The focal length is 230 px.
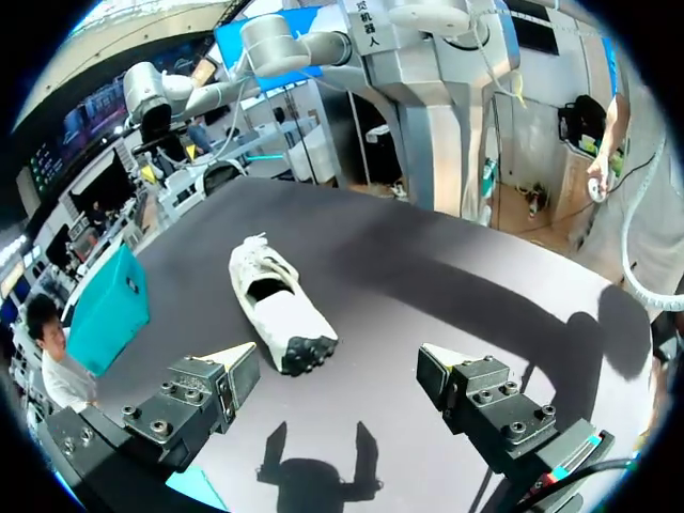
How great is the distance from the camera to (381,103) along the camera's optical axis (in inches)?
25.05

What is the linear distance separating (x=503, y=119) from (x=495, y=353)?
92.46 inches

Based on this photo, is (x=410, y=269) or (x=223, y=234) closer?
(x=410, y=269)

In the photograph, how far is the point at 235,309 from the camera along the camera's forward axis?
1.253 ft

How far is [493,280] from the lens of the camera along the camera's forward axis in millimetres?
300

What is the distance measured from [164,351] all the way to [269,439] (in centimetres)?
30.8

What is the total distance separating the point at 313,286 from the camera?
38.2cm

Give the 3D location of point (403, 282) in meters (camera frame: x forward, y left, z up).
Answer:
(0.345, -0.100, -0.033)

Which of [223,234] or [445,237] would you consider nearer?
[445,237]

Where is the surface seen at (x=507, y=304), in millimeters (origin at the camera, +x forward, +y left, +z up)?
(264, -248, -63)

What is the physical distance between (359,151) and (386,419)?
2292 millimetres

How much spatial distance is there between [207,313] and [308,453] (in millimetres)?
326

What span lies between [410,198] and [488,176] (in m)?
0.53

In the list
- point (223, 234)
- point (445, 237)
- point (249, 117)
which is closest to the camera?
point (445, 237)

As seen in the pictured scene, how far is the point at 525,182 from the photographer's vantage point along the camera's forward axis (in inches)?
64.38

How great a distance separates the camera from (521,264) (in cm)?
30.4

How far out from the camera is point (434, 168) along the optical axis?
661 mm

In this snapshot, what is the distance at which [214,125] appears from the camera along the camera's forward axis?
155.32 inches

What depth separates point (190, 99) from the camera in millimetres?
445

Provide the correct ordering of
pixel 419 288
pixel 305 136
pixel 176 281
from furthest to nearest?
pixel 305 136, pixel 176 281, pixel 419 288

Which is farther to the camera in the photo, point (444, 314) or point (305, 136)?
point (305, 136)

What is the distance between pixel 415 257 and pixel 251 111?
495.7 centimetres

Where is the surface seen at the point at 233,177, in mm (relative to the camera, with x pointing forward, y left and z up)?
(1564, 842, 665)
